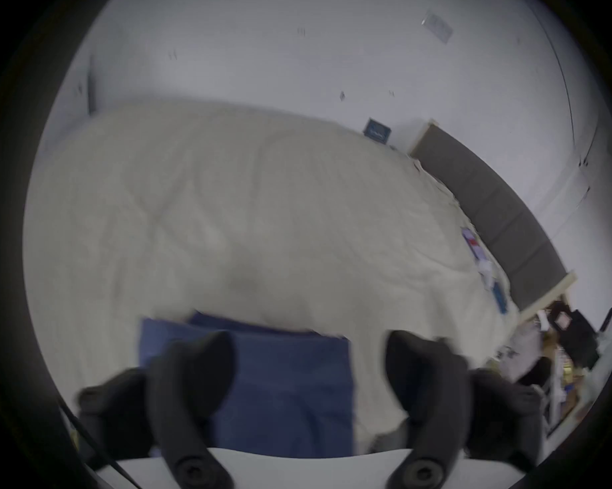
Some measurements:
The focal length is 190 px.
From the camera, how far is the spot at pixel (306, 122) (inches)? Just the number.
30.5
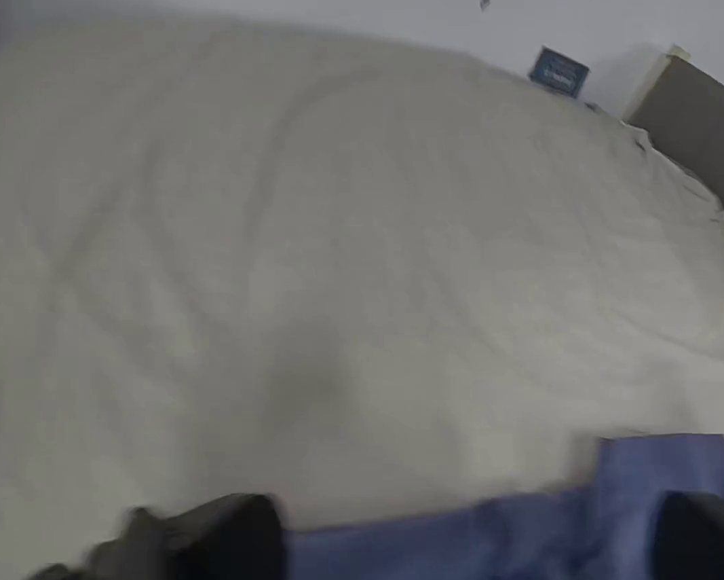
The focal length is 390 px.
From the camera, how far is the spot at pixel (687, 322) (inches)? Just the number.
14.2
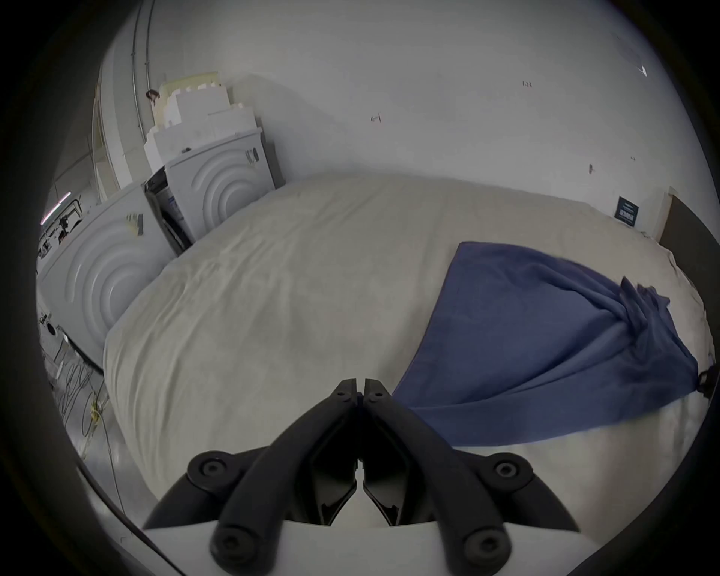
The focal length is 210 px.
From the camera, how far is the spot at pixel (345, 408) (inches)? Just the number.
3.1
